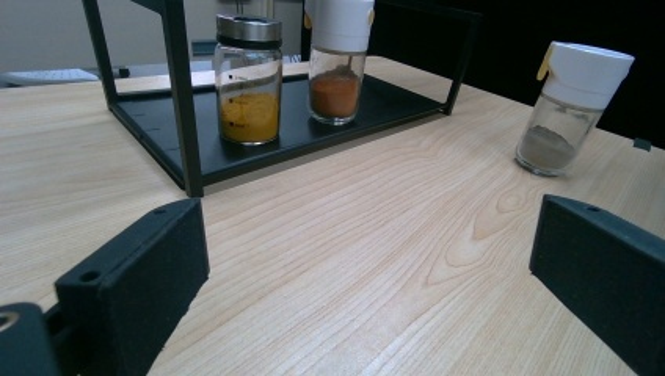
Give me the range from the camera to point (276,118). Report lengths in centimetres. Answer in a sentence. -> The distance from the camera to point (276,118) is 40.8 cm.
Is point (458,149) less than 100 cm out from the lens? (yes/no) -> yes
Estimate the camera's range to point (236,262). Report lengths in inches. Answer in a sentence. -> Looking through the camera, point (236,262) is about 10.2 in away.
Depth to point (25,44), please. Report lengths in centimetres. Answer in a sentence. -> Looking through the camera, point (25,44) is about 123.2 cm away.
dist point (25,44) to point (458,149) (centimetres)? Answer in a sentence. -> The distance from point (25,44) to point (458,149) is 156.5 cm.
